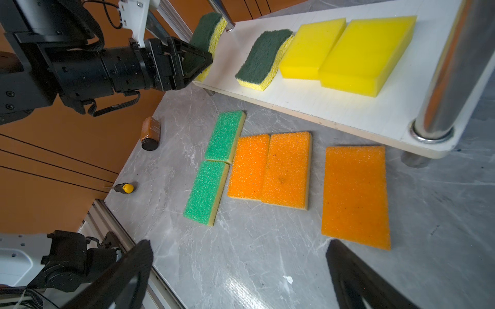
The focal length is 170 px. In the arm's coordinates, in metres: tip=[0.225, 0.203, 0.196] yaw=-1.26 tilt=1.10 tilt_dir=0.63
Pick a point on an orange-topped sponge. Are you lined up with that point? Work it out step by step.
Orange-topped sponge: pixel (354, 219)
Going straight down, the gripper lands at: (311, 255)
Offset right in the image ≈ 0.061 m
Offset up in the image ≈ 0.033 m
Image right, in the arm's axes = (cos(yaw), sin(yaw)) = (cos(-1.26), sin(-1.26)) = (0.306, -0.952)
Image up, in the arm's axes = (-sin(yaw), cos(yaw)) = (0.952, 0.306)
Move = offset right × image right + offset up × image up = 0.061 × (0.306, -0.952) + 0.033 × (0.952, 0.306) = (0.050, -0.048) m
Goal = tip + move = (0.225, 0.203) + (0.050, -0.048) = (0.275, 0.155) m
Distance to move = √(0.050² + (-0.048)²) = 0.069 m
Lined up (within 0.02 m)? 0.069 ≥ 0.02, so no
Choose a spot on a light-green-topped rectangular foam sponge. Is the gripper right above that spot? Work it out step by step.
Light-green-topped rectangular foam sponge: pixel (201, 206)
Going straight down, the gripper lands at: (311, 255)
Offset right in the image ≈ -0.191 m
Offset up in the image ≈ 0.081 m
Image right, in the arm's axes = (cos(yaw), sin(yaw)) = (cos(-1.26), sin(-1.26)) = (0.306, -0.952)
Image up, in the arm's axes = (-sin(yaw), cos(yaw)) = (0.952, 0.306)
Move = offset right × image right + offset up × image up = -0.191 × (0.306, -0.952) + 0.081 × (0.952, 0.306) = (0.019, 0.207) m
Goal = tip + move = (0.225, 0.203) + (0.019, 0.207) = (0.244, 0.410) m
Distance to move = √(0.019² + 0.207²) = 0.208 m
Lined up (within 0.02 m)? 0.208 ≥ 0.02, so no
